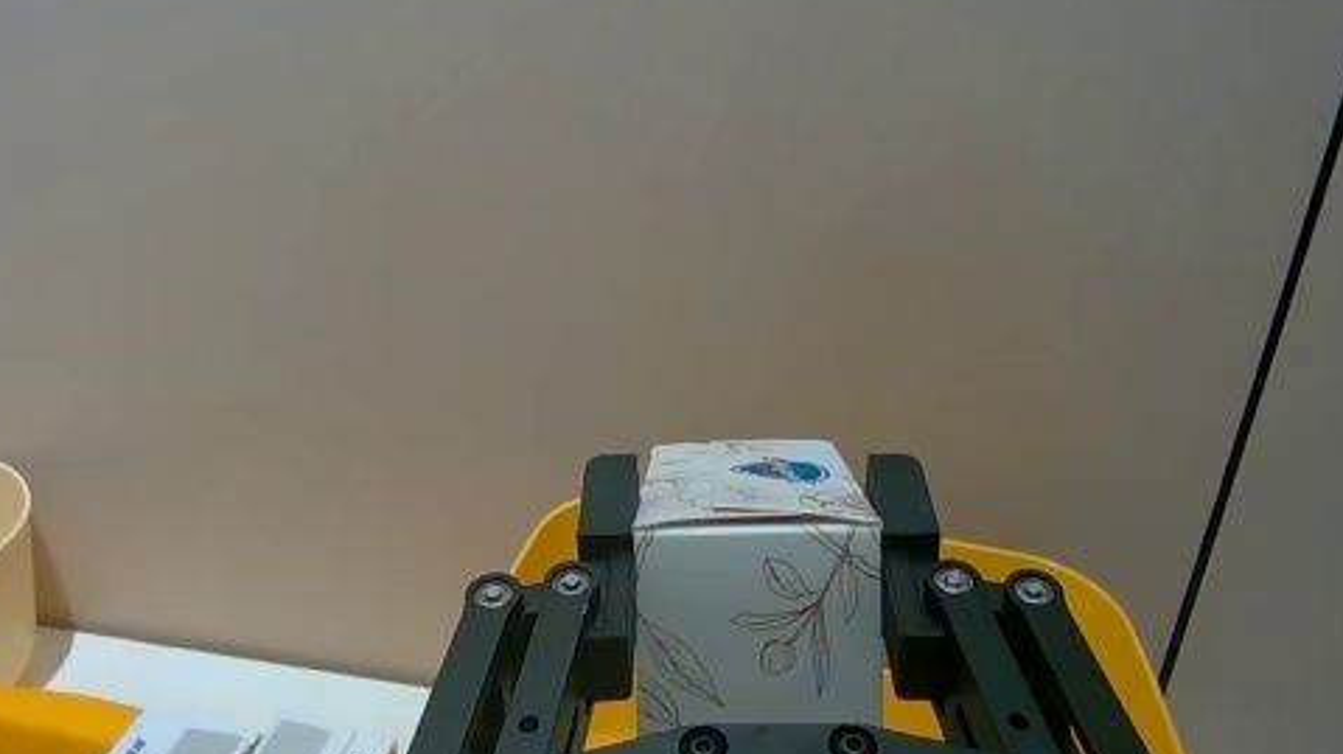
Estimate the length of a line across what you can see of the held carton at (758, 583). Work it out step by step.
True span ~ 3.4 cm
Edges: (637, 589), (877, 579)
Apparent span = sqrt((877 - 637)**2 + (589 - 579)**2) = 240 px
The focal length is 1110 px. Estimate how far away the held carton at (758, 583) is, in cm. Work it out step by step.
Distance from the camera = focal length * true span / apparent span = 1110 * 3.4 / 240 = 15.7 cm
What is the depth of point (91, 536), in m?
0.462
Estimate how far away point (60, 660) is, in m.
0.465
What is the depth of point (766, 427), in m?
0.401
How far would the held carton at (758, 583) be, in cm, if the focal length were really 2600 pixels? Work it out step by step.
Distance from the camera = focal length * true span / apparent span = 2600 * 3.4 / 240 = 36.8 cm
